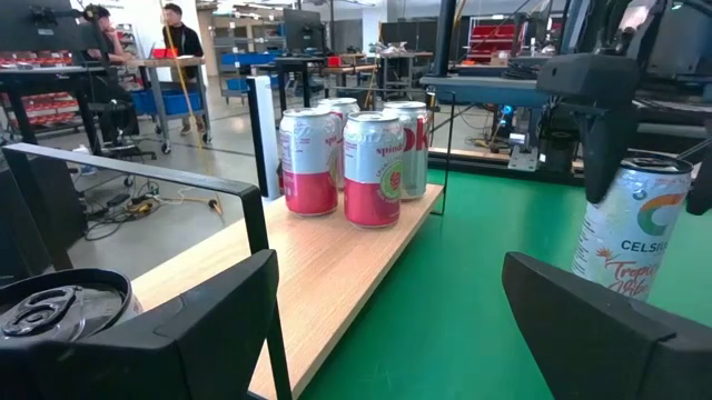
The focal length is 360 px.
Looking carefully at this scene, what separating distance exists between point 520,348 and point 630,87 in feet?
0.691

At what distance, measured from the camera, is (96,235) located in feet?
6.785

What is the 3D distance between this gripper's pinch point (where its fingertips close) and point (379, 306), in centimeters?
25.9

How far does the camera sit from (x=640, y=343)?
6.2 cm

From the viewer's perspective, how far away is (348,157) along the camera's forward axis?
0.385 metres

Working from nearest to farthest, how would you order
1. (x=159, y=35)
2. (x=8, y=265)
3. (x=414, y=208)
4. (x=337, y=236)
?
(x=337, y=236)
(x=414, y=208)
(x=8, y=265)
(x=159, y=35)

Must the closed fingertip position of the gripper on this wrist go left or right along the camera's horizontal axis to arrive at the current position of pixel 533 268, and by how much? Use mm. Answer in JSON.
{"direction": "right", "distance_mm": 35}

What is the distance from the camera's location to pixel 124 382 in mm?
45

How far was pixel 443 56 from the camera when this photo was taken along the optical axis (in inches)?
40.92

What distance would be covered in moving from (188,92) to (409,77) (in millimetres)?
2306

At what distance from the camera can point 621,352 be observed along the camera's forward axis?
66 millimetres

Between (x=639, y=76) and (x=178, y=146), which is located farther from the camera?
(x=178, y=146)

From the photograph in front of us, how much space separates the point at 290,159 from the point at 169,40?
3470mm

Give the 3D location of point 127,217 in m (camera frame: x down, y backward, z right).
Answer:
(0.092, -2.290, -1.486)

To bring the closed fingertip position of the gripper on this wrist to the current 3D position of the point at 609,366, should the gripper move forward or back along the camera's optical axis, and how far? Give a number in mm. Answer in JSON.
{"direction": "back", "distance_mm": 41}

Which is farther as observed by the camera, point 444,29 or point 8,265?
point 8,265

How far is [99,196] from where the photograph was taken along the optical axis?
258.1 cm

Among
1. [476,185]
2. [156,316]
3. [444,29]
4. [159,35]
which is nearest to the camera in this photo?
[156,316]

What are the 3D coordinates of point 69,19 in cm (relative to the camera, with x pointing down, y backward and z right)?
(-131.6, -255.3, -207.4)

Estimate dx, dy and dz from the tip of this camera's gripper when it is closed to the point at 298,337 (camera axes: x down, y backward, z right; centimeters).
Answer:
(7.8, -15.1, -5.4)

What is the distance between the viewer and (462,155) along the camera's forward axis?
0.756 metres

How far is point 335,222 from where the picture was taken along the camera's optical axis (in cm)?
42.8

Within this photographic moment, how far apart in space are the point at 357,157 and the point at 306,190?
3.33 inches

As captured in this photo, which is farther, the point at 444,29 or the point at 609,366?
the point at 444,29

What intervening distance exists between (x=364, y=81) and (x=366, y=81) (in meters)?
0.024

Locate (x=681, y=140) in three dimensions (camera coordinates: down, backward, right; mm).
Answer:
(-122, -698, 631)
